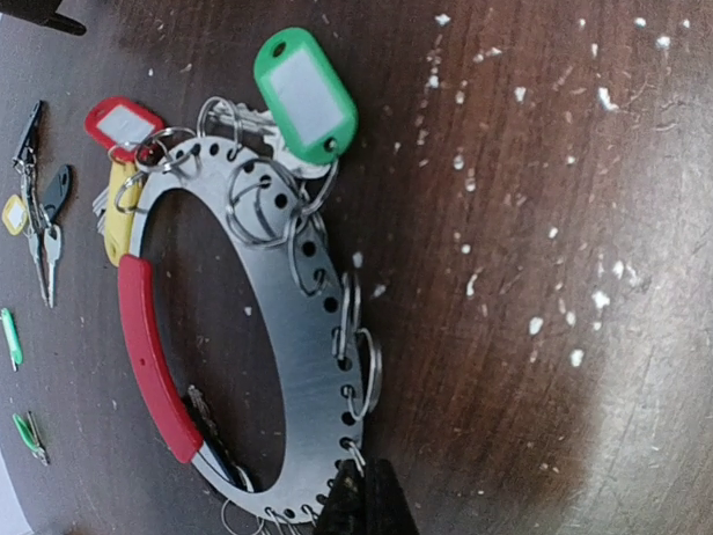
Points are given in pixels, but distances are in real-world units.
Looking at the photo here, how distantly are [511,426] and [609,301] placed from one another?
0.040 metres

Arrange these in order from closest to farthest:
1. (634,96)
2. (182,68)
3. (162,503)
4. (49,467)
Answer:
(634,96) → (182,68) → (162,503) → (49,467)

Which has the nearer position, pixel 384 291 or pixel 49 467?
pixel 384 291

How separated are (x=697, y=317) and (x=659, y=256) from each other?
0.73 inches

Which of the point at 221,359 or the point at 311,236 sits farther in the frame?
the point at 221,359

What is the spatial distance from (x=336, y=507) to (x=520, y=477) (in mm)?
53

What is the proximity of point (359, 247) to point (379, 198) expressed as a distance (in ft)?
0.045

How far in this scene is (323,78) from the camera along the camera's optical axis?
9.5 cm

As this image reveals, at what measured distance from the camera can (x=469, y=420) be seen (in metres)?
0.094

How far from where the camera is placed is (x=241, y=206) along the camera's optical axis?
109 millimetres

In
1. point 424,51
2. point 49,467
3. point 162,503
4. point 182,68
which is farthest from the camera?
point 49,467

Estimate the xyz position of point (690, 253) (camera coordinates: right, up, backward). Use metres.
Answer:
(0.077, 0.004, -0.067)

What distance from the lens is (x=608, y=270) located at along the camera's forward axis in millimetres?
77

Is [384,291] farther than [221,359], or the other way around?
[221,359]

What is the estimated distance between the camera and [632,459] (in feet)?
0.247

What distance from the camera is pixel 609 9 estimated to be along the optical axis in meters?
0.068

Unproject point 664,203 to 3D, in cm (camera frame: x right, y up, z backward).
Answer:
(7.1, 1.5, -6.9)

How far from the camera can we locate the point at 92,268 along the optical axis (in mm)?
162

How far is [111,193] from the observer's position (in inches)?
5.30

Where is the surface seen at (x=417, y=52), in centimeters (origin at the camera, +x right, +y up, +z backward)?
(1.6, 5.6, -9.0)

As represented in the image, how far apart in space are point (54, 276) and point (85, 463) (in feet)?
0.436

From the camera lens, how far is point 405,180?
0.312 feet

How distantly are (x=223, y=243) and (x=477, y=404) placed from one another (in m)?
0.090
